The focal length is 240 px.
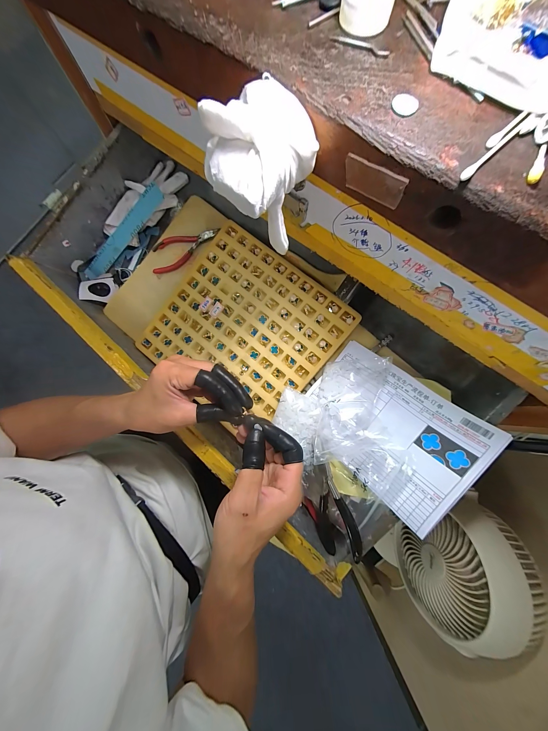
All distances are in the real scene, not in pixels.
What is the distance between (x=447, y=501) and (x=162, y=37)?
18.99 inches

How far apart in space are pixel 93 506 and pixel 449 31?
1.533ft

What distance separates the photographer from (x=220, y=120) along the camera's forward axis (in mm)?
149

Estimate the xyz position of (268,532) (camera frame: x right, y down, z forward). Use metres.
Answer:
(-0.005, 0.153, 0.219)

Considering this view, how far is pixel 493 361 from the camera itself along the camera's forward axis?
24.6 cm

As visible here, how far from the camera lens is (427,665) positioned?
1.545 ft

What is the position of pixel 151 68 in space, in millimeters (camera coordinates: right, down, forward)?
(-106, -258, 208)

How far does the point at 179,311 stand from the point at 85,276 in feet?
0.769

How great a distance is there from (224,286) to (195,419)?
8.70 inches

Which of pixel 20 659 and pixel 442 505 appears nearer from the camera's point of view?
pixel 20 659

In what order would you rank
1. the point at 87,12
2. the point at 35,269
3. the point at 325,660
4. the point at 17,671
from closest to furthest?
the point at 17,671, the point at 87,12, the point at 35,269, the point at 325,660

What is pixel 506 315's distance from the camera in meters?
0.196

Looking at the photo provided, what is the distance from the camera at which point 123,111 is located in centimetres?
31.5

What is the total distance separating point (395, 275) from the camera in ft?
0.779

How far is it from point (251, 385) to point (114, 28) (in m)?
0.366

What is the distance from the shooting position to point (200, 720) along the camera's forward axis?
224 millimetres

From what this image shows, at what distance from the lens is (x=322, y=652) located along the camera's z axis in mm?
904

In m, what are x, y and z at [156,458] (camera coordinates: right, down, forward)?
(-0.187, 0.148, 0.384)

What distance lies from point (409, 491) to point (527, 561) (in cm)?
24.5

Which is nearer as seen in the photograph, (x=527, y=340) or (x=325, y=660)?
(x=527, y=340)

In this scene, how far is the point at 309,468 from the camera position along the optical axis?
1.138ft

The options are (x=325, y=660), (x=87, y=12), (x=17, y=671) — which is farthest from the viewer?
(x=325, y=660)
